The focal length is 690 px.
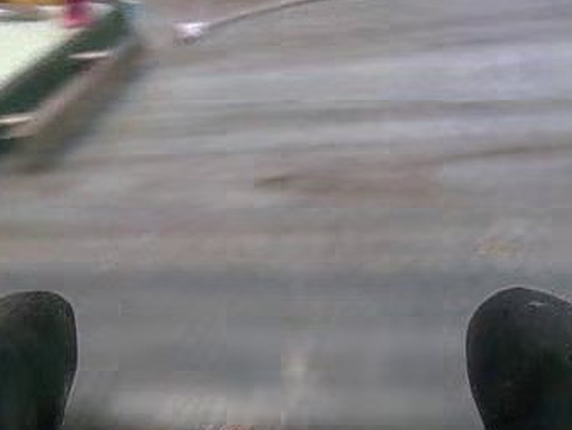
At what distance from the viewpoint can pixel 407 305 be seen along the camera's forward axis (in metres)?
0.187

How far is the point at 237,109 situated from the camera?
0.324 m

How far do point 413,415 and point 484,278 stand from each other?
0.189 ft

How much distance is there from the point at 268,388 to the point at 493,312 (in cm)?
7.7

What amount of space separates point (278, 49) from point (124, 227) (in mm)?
195

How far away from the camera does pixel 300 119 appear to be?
306 mm

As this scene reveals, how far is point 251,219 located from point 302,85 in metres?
0.129

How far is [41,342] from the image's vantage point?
85 millimetres

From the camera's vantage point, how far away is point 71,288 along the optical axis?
0.671 ft

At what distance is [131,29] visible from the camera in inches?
16.97

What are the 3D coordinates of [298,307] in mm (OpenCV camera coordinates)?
(3, 26, 189)

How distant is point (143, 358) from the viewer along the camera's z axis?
174mm

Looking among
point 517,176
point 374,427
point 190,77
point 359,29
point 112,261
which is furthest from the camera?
point 359,29

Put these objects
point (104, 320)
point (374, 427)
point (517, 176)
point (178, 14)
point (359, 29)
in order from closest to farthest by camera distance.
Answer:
point (374, 427) → point (104, 320) → point (517, 176) → point (359, 29) → point (178, 14)

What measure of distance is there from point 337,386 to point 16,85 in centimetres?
23.2

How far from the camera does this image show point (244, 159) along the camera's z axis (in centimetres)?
27.6

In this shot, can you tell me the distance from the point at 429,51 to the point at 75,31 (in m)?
0.193

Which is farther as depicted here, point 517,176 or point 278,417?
point 517,176

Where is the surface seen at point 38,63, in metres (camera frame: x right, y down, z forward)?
(-0.123, -0.075, 0.343)

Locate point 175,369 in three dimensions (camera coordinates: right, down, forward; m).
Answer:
(-0.028, 0.039, 0.169)

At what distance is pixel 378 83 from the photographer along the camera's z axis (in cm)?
33.8

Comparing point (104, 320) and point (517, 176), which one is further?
point (517, 176)

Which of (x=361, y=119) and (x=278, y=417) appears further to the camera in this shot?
(x=361, y=119)
